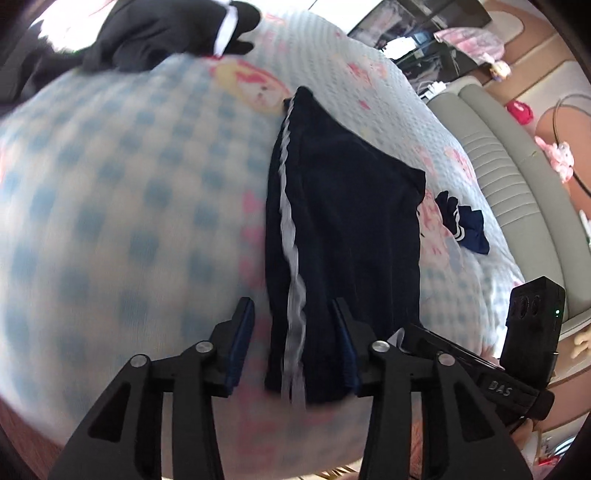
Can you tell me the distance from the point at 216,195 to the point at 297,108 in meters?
0.138

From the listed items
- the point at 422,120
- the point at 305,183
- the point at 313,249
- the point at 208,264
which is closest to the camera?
the point at 208,264

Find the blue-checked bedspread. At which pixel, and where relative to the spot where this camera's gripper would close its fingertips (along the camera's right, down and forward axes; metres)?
(122, 206), offset (-0.081, -0.053, -0.043)

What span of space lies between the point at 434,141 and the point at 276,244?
0.802m

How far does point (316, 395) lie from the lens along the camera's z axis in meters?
0.112

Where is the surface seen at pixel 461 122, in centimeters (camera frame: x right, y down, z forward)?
(96.5, -69.3, 86.9)

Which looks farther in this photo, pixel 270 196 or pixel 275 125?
pixel 275 125

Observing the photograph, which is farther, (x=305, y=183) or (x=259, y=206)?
(x=305, y=183)

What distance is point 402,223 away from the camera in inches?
8.98

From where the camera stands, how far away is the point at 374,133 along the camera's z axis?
14.09 inches

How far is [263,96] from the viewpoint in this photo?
212mm

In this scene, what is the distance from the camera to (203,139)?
13.7cm

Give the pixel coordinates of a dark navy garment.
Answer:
(343,229)

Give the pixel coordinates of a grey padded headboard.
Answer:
(517,177)

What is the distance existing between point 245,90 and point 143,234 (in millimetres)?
196

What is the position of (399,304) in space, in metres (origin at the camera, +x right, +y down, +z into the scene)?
(0.096, 0.052, 0.180)

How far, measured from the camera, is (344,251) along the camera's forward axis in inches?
6.30

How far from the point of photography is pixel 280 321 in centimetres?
11.8

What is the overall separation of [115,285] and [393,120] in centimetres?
68.4

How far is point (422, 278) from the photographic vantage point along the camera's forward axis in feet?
0.753
